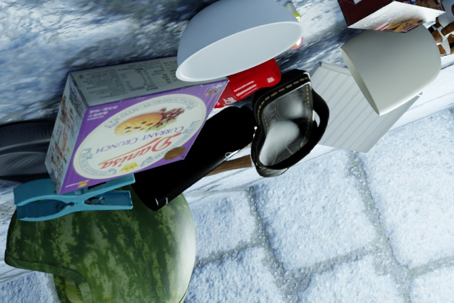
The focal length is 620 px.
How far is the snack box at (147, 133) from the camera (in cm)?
59.9
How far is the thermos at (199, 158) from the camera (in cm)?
84.4
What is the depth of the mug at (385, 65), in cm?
75.3
